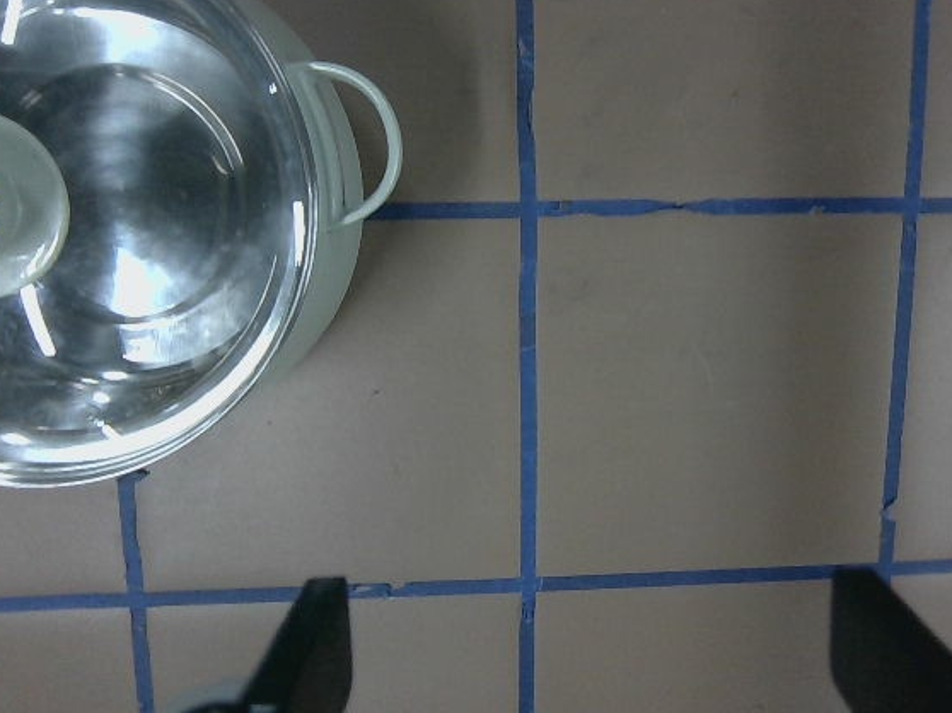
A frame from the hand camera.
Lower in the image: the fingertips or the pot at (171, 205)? The fingertips
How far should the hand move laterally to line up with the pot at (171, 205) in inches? Left 7.9 inches
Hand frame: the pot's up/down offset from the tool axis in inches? Up 3.4 inches
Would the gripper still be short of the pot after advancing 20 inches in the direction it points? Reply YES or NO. NO
